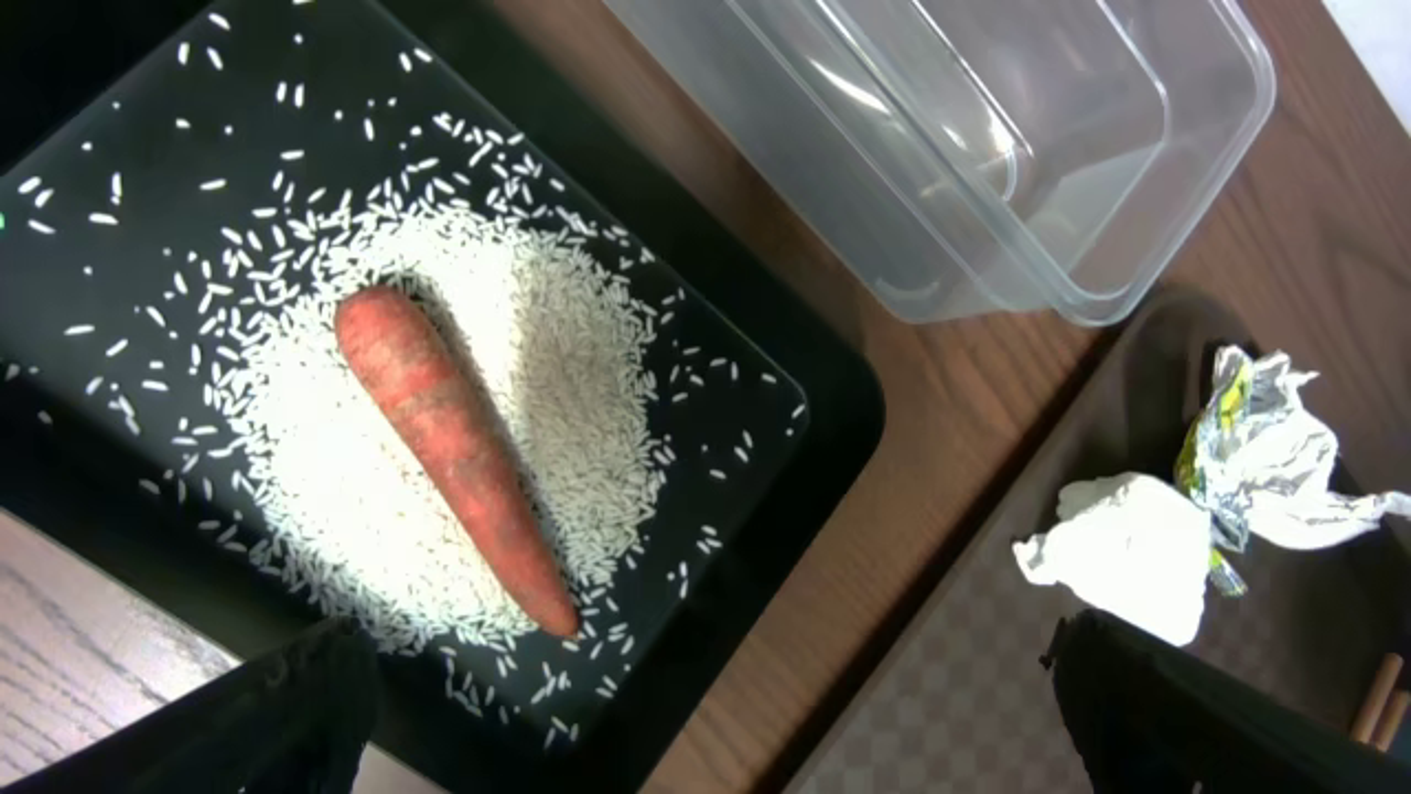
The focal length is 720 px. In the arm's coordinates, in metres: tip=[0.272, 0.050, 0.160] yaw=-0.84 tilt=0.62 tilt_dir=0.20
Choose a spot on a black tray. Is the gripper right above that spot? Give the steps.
Black tray: pixel (67, 477)
Where the gripper would land: (545, 523)
Gap right in the image ≈ -0.136 m
Gap up in the image ≈ 0.016 m
Image right, in the arm's axes = (cos(yaw), sin(yaw)) = (cos(-0.84), sin(-0.84)) = (0.667, -0.745)
Image up, in the arm's axes = (-sin(yaw), cos(yaw)) = (0.745, 0.667)
Move = gap right × image right + gap up × image up = -0.136 × (0.667, -0.745) + 0.016 × (0.745, 0.667) = (-0.079, 0.112) m
New position = tip + move = (0.272, 0.050) + (-0.079, 0.112) = (0.193, 0.162) m
Length of the move = √((-0.079)² + 0.112²) = 0.137 m
Lined up (within 0.02 m)? 0.137 ≥ 0.02, so no
